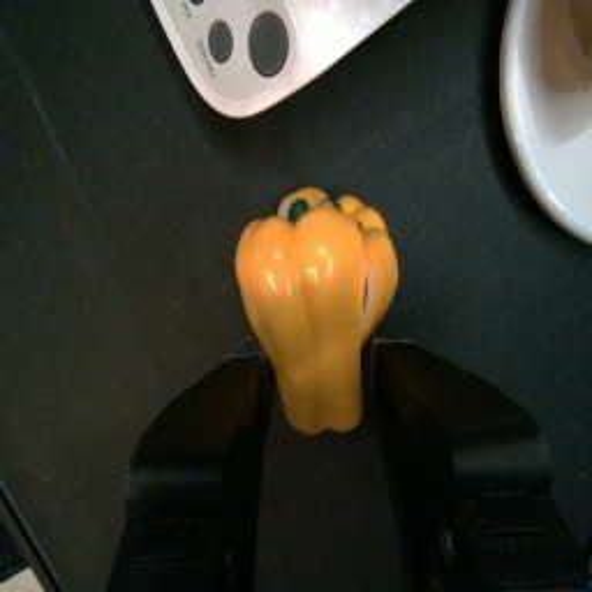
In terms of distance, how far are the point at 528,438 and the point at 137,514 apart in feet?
0.26

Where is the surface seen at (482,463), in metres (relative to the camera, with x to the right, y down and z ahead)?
(0.036, 0.025, 0.070)

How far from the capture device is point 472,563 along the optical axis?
0.211ft

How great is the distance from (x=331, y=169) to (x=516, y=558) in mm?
118

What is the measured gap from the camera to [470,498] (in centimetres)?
7.0

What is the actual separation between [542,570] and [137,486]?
0.07 metres

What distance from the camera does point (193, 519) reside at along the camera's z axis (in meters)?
0.07

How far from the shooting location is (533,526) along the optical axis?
0.07 metres

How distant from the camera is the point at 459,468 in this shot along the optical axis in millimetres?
70

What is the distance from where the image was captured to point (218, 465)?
70mm

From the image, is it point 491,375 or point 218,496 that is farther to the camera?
point 491,375

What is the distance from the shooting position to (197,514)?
0.230 feet

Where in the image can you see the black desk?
[116, 209]

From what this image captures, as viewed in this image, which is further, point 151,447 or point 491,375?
point 491,375

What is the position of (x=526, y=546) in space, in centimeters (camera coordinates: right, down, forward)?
(4.1, 3.4, 6.5)

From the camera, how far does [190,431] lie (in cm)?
7.6
